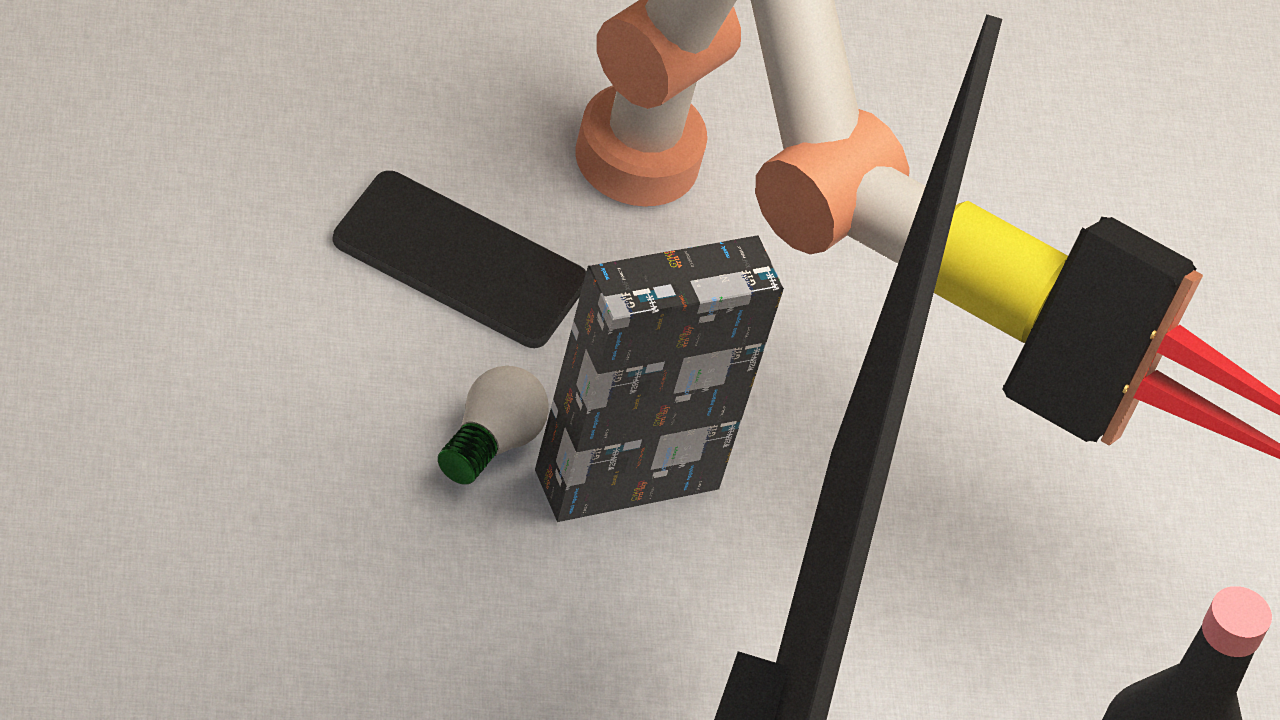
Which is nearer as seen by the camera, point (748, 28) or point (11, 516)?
point (11, 516)

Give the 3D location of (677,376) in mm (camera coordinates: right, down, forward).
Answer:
(21, 9, 2203)

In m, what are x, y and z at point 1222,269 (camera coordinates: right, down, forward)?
(0.362, -0.056, 2.491)

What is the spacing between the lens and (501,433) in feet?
7.444

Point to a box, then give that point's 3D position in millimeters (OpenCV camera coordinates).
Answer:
[656,376], at (9, 9, 2196)

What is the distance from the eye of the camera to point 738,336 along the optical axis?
219.3 centimetres

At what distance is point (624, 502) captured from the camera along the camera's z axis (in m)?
2.288

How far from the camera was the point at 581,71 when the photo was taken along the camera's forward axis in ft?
8.200

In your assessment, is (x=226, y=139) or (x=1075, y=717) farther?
(x=226, y=139)

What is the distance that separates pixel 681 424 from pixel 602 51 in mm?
257

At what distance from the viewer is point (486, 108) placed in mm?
2466

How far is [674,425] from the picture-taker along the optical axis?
2.242m

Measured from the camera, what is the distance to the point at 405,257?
93.32 inches

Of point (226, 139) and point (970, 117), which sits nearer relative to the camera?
point (970, 117)

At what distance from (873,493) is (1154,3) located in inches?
38.79

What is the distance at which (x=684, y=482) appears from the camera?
2.294 metres

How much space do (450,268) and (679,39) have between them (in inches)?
7.57

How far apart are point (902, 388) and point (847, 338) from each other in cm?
64.8

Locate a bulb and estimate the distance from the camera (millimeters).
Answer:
[494, 421], 2268 millimeters
